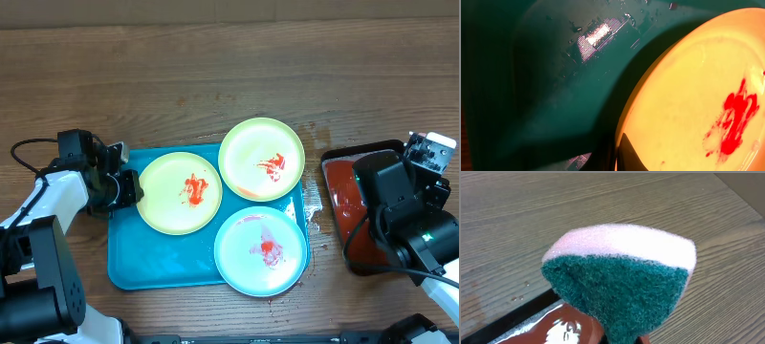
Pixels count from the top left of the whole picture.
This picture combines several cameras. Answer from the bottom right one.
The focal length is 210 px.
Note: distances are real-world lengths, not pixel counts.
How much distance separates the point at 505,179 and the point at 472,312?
0.288 m

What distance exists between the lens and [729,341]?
0.317 meters

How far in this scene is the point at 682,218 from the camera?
0.459 m

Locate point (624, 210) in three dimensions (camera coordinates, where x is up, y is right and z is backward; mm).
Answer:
(99, 25, -446)

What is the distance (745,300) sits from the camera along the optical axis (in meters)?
0.363

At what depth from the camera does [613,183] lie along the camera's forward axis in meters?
0.492

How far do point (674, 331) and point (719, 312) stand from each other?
9.0 centimetres

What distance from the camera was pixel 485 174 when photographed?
45.1 cm

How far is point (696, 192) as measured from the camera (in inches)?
20.53

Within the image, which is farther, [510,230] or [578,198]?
[578,198]

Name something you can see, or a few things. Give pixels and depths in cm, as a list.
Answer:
- sponge (622, 285): 6.7 cm

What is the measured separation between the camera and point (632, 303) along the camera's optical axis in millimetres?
70

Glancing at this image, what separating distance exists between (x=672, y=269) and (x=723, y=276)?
377 mm

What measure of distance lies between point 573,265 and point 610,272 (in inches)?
0.50

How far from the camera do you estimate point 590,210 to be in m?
0.433

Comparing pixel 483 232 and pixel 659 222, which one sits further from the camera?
pixel 659 222

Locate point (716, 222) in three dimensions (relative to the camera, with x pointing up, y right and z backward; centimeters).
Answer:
(8.0, 23.3, -46.9)

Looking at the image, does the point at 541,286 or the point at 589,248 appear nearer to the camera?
the point at 589,248
